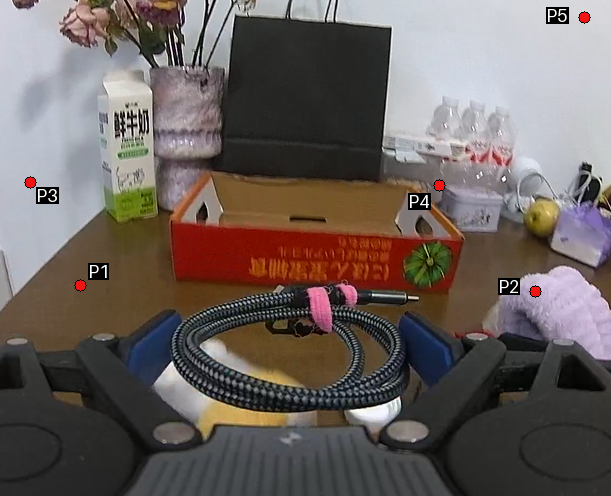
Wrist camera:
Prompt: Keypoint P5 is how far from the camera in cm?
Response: 63.8

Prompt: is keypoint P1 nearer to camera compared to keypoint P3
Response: Yes

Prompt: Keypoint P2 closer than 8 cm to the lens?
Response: No

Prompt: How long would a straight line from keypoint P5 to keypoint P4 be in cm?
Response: 57.6

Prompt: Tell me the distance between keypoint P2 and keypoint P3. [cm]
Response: 89.4

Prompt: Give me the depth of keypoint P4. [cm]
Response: 70.7

